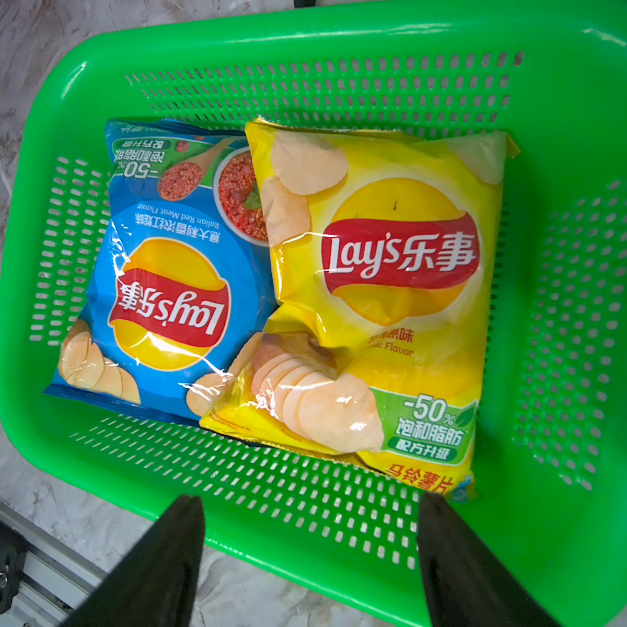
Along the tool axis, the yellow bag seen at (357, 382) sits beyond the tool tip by 78 mm.
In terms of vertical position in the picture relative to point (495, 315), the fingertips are further down.
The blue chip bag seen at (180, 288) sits 163 mm from the gripper's fingertips.
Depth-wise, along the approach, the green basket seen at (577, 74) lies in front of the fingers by 124 mm.
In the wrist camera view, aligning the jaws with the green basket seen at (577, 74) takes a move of 119 mm right and 106 mm up.
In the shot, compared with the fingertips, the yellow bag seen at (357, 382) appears higher.
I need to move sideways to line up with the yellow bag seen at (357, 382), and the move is 22 mm right.
